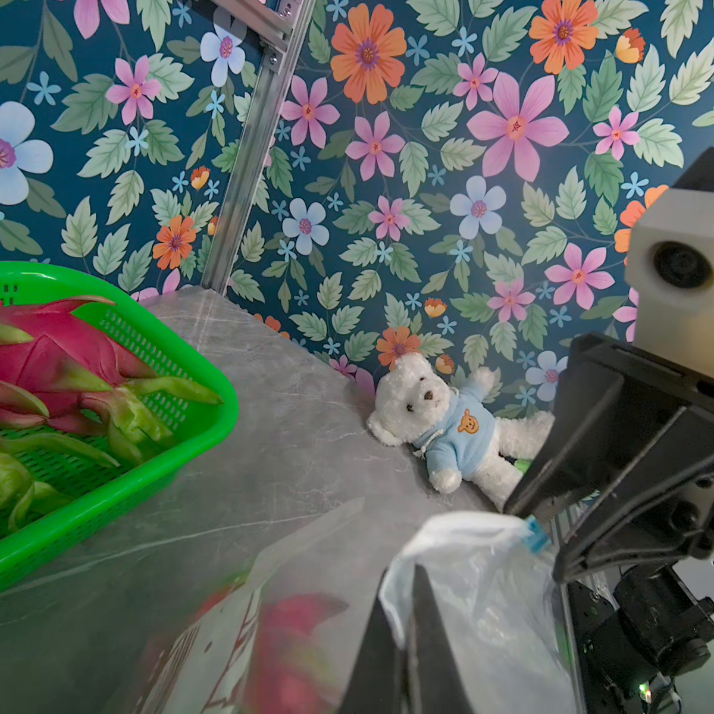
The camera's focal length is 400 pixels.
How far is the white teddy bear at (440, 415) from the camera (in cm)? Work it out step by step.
Physical size: about 22.0 cm
Edge pixels: (382, 378), (500, 453)
Apparent size = sqrt((500 - 382)^2 + (453 - 378)^2) = 140 px
Distance = focal length * physical size / apparent size = 400 * 22.0 / 140 = 62.9 cm
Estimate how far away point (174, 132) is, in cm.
52.8
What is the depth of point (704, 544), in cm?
16.4
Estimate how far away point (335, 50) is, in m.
0.616
